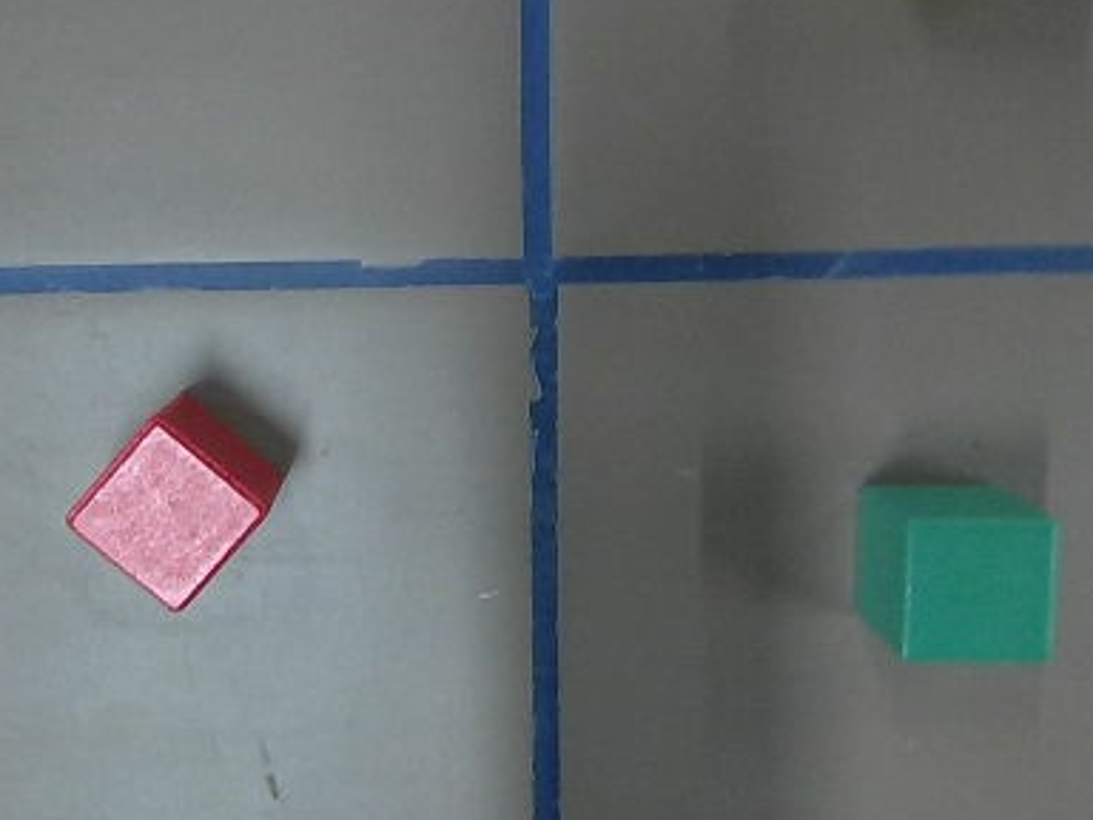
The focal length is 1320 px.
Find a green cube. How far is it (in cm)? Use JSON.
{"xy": [957, 562], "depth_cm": 41.1}
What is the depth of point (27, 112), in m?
0.43
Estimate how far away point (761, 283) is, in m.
0.44
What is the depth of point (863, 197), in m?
0.43
